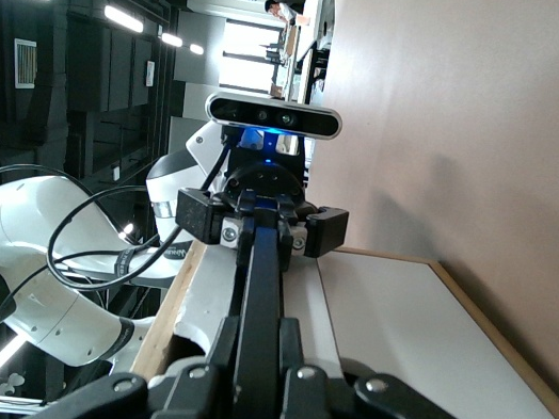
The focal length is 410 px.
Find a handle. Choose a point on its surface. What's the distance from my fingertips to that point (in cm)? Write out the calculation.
Where the fingertips would meet: at (263, 343), depth ≈ 16.4 cm
Handle: at (260, 276), depth ≈ 18.2 cm
Ahead = object depth - fingertip depth = 18.2 - 16.4 = 1.8 cm
Right of the fingertips ≈ -0.2 cm
Down from the fingertips ≈ -2.3 cm
Distance = √(ahead² + right² + down²) = √(1.8² + (-0.2)² + (-2.3)²) = 2.9 cm
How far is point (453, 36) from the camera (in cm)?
38.7
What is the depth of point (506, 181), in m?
0.273
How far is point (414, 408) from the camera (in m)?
0.102
